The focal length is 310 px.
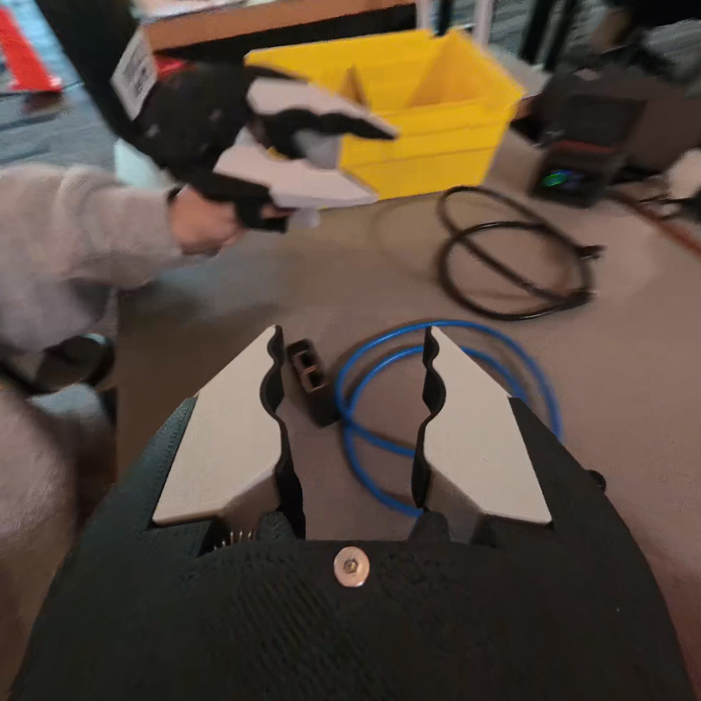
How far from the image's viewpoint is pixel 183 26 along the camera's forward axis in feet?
1.639

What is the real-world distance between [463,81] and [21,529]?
0.642 meters

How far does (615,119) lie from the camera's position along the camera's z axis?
0.331 metres

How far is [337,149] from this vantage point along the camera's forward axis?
22.8 centimetres

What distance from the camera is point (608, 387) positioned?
247mm

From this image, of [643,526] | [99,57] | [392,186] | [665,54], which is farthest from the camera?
[665,54]

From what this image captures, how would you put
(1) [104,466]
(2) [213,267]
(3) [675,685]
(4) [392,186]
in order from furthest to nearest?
1. (4) [392,186]
2. (2) [213,267]
3. (1) [104,466]
4. (3) [675,685]

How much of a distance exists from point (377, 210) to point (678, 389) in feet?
1.127

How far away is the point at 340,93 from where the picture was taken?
0.446m

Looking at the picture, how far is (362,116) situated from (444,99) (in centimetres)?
37.1

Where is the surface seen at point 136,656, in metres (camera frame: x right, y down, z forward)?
(-0.029, 0.041, 0.041)

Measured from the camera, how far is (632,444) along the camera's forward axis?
22.3 cm

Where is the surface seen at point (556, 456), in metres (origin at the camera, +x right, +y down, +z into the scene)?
(0.049, 0.025, 0.072)

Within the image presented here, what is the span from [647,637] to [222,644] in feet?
0.203

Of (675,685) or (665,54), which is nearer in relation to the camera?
(675,685)

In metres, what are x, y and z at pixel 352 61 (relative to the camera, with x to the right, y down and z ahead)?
(0.004, -0.393, 0.421)

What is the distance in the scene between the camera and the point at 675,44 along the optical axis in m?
2.078

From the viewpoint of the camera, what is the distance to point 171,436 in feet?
0.259

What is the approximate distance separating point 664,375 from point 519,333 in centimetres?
11.5

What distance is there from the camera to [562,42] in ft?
5.779

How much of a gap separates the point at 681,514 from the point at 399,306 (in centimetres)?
25.3

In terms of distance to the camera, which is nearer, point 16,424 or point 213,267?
point 16,424

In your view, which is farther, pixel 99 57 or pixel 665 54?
pixel 665 54
